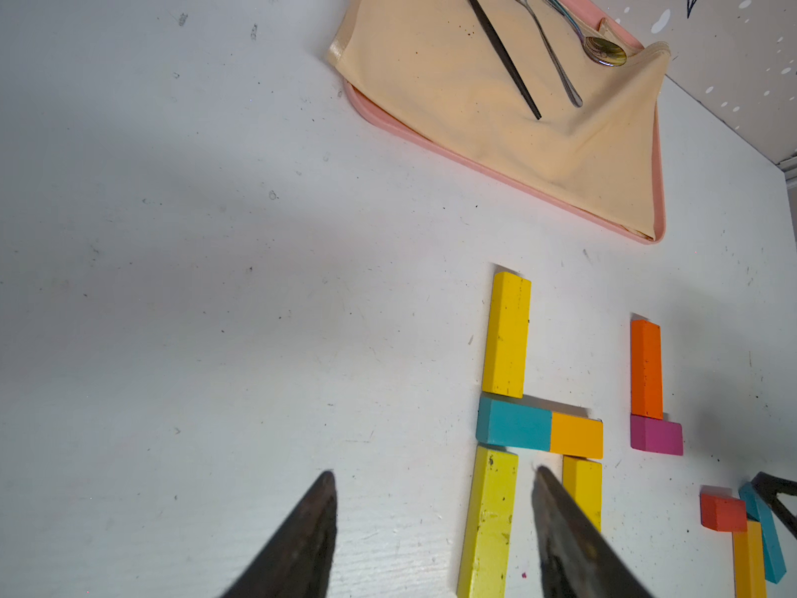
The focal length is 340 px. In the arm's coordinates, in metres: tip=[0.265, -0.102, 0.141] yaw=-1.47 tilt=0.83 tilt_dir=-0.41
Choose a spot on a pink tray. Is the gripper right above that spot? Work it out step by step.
Pink tray: at (379, 119)
Going straight down, the gripper lands at: (333, 425)
Offset right in the picture ≈ 0.019 m
Offset up in the picture ≈ 0.201 m
Picture right, in the arm's axes = (cos(yaw), sin(yaw)) = (cos(-1.47), sin(-1.47)) = (0.101, -0.995)
Picture up, in the arm's axes = (-sin(yaw), cos(yaw)) = (0.995, 0.101)
Move = offset right × picture right + offset up × picture up = 0.019 × (0.101, -0.995) + 0.201 × (0.995, 0.101) = (0.202, 0.001) m
Target = tip + move = (0.265, -0.102) + (0.202, 0.001) = (0.467, -0.101) m
Length of the move = √(0.202² + 0.001²) = 0.202 m
Lined up (within 0.02 m)? 0.202 ≥ 0.02, so no
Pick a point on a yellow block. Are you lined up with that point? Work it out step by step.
Yellow block: at (481, 580)
Going straight down, the gripper lands at: (333, 425)
Offset right in the picture ≈ 0.098 m
Offset up in the picture ≈ -0.093 m
Picture right, in the arm's axes = (cos(yaw), sin(yaw)) = (cos(-1.47), sin(-1.47)) = (0.101, -0.995)
Picture up, in the arm's axes = (-sin(yaw), cos(yaw)) = (0.995, 0.101)
Move = offset right × picture right + offset up × picture up = 0.098 × (0.101, -0.995) + (-0.093) × (0.995, 0.101) = (-0.083, -0.107) m
Target = tip + move = (0.265, -0.102) + (-0.083, -0.107) = (0.182, -0.209) m
Length of the move = √((-0.083)² + (-0.107)²) = 0.135 m
Lined up (within 0.02 m)? 0.135 ≥ 0.02, so no
